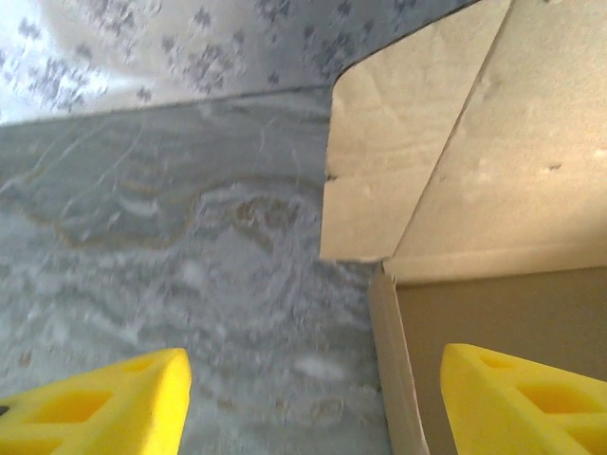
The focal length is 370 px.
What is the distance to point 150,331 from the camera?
0.244 meters

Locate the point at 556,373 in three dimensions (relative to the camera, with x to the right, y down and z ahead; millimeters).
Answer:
(48, 28, 72)

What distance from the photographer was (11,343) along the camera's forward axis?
230mm

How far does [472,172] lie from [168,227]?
0.703 feet

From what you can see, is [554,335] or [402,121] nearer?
[402,121]

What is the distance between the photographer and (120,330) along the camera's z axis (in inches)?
9.54

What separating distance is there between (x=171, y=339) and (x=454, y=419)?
202 millimetres

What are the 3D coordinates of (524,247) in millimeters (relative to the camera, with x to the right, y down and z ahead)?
(140, 13, 240)

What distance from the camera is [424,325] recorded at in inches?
10.34

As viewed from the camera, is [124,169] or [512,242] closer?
[512,242]

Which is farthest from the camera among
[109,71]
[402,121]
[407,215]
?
[109,71]

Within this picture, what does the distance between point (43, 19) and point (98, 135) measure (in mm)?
89

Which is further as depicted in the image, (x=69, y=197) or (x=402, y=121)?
(x=69, y=197)

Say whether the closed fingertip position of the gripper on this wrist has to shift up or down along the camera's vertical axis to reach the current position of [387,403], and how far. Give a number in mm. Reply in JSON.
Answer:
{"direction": "down", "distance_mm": 75}

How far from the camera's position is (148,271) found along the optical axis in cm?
26.3

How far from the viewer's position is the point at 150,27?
273mm

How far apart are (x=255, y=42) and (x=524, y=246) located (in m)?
0.259

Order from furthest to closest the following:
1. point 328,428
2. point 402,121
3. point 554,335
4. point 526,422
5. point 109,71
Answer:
1. point 109,71
2. point 554,335
3. point 328,428
4. point 402,121
5. point 526,422

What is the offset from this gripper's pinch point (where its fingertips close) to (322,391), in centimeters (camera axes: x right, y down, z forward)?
(0.8, 7.1, 14.7)

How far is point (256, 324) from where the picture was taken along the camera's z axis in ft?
0.837

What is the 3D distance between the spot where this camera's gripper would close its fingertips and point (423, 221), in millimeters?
124

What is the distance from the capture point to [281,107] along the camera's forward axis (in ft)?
1.158

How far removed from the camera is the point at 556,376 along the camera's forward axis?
0.071 meters

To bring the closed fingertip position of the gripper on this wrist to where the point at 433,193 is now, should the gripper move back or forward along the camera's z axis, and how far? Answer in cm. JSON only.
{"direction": "forward", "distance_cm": 8.3}

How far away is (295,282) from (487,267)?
0.444 feet

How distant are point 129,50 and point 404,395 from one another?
30.8 centimetres

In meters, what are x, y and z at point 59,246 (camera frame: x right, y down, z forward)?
(-0.178, 0.013, 0.263)
